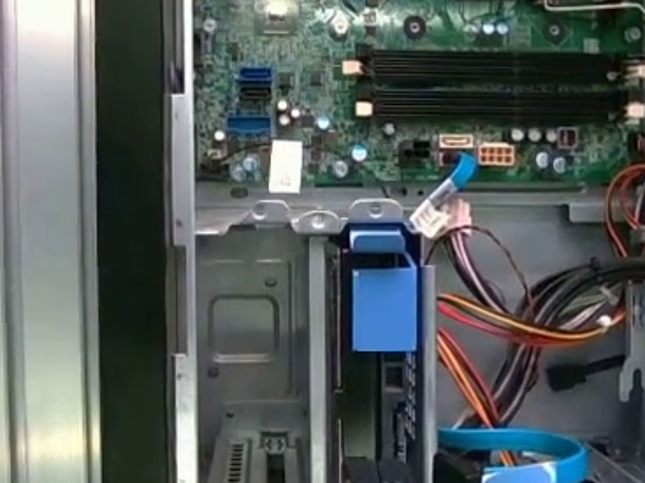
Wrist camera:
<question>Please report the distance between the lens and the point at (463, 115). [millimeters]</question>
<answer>Somewhere near 358 millimeters.</answer>
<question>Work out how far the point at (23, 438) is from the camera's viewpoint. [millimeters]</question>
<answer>373 millimeters, roughly.</answer>
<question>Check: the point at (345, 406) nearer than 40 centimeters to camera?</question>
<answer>Yes.</answer>
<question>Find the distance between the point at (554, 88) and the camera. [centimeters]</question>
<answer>Roughly 36.4 centimeters from the viewpoint.</answer>
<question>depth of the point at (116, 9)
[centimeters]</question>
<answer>About 19.5 centimeters from the camera.</answer>
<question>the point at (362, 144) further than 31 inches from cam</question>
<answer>No.</answer>
